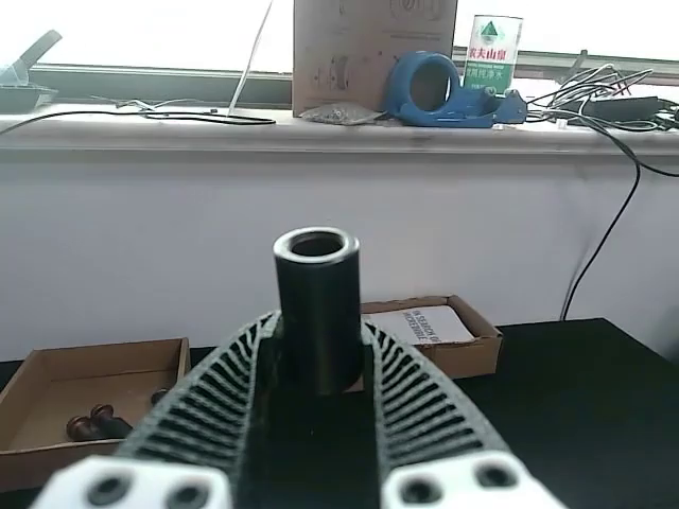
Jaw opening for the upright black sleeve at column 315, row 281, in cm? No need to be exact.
2 cm
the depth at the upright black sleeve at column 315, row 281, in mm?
112 mm
